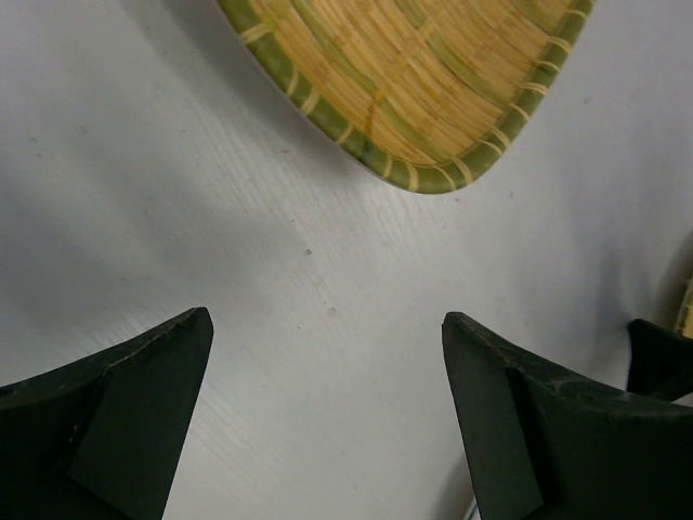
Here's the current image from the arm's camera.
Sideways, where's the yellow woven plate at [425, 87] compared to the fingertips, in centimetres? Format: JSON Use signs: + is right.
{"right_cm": 4.3}
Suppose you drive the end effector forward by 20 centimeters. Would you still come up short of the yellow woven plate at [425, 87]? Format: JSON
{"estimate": false}
